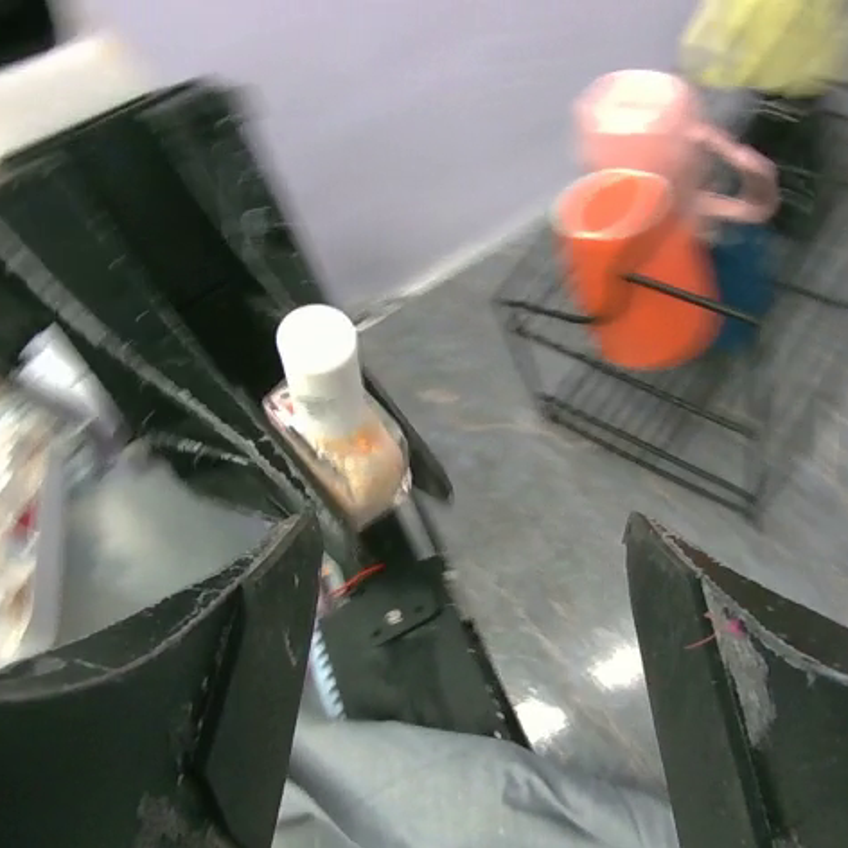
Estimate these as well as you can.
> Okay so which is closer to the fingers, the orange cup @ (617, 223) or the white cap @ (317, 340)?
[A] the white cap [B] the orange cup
A
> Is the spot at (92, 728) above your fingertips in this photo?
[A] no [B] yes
A
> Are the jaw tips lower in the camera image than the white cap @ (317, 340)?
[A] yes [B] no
A
